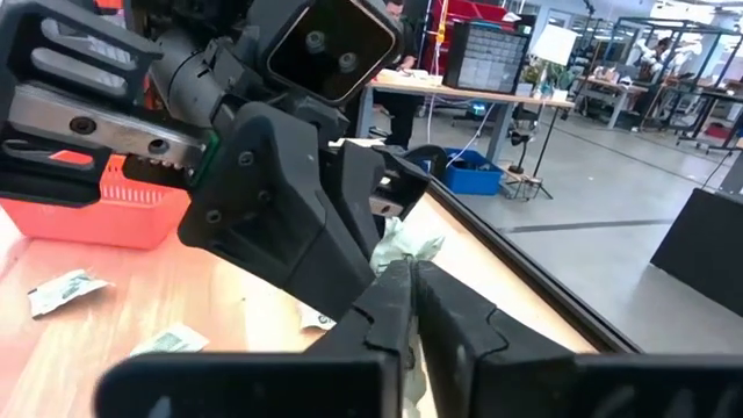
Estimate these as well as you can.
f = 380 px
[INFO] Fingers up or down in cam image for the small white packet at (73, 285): down
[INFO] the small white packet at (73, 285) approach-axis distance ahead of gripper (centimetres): 16.8
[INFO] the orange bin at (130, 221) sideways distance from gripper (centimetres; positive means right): -24.3
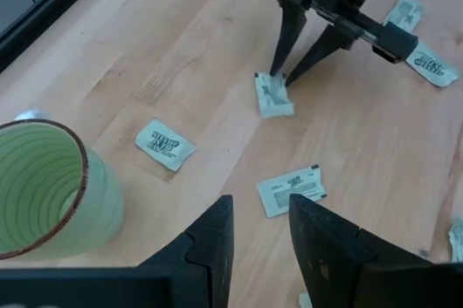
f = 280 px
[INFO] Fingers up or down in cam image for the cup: down
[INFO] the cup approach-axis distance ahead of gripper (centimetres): 10.5
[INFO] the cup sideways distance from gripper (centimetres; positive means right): -17.1
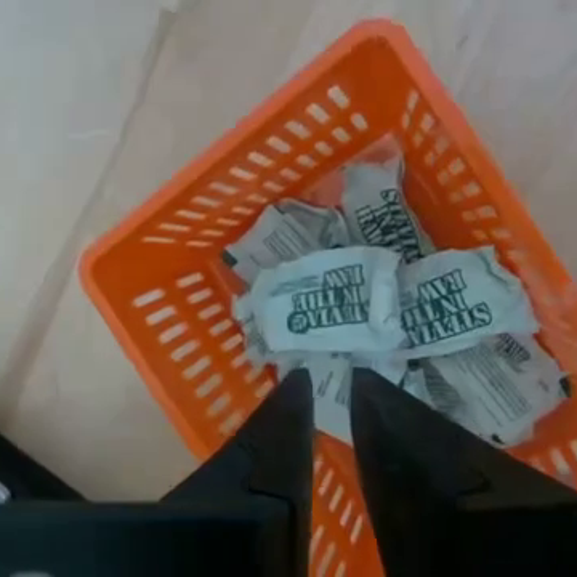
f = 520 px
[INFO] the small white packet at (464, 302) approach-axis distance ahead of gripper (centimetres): 5.0
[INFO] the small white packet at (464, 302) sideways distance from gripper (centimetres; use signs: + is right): +4.6
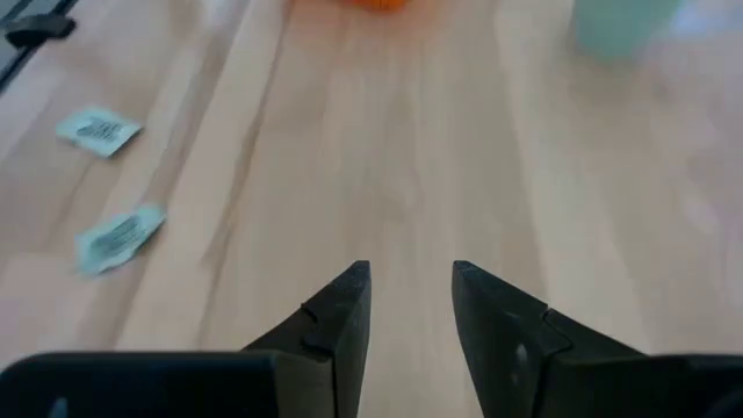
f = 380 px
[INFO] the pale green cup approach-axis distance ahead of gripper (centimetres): 20.8
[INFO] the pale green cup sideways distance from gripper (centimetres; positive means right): +16.9
